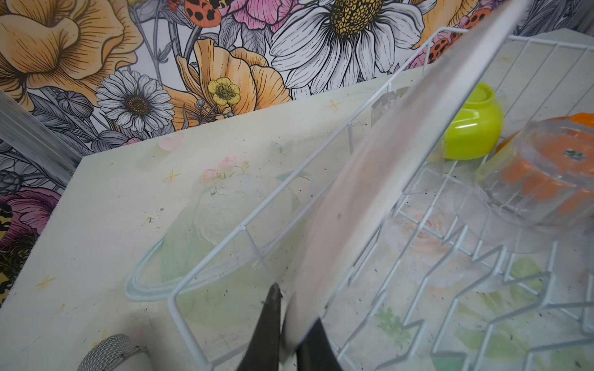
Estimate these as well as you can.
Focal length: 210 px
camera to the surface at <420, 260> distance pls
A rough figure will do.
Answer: 23 centimetres.
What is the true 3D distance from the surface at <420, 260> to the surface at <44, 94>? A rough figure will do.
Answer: 63 centimetres.
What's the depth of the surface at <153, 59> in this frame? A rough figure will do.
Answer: 36 centimetres.
